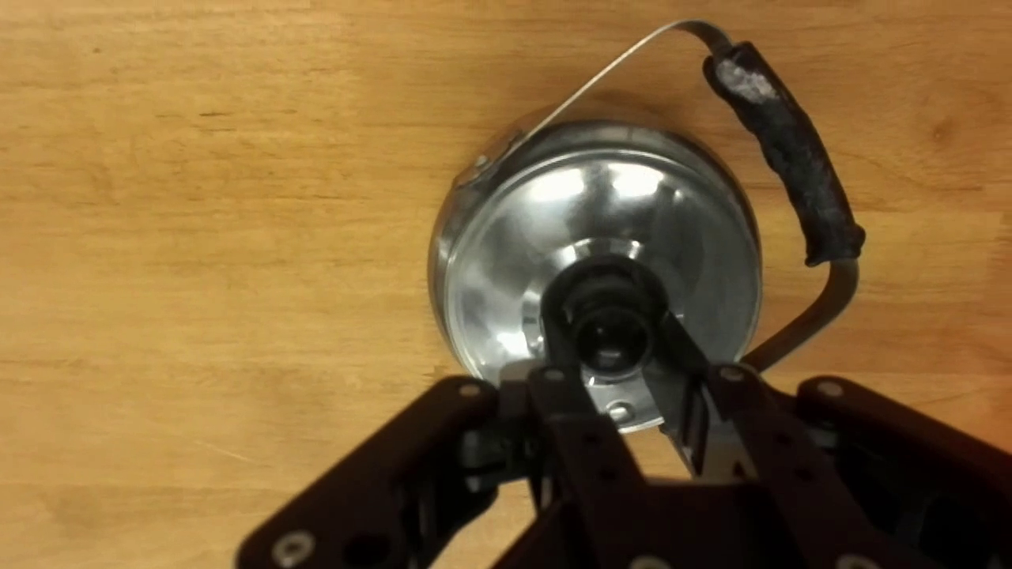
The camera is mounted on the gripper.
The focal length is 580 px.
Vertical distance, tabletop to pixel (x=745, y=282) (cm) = 6.8
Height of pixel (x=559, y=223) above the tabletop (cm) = 7.2
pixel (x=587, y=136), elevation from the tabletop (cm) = 6.2
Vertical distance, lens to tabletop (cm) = 23.7
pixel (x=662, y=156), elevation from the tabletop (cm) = 6.6
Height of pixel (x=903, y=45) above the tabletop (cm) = 0.0
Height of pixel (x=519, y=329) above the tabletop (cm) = 7.5
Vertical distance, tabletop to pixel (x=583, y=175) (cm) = 7.0
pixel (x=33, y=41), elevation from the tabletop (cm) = 0.0
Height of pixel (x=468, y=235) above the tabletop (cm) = 7.0
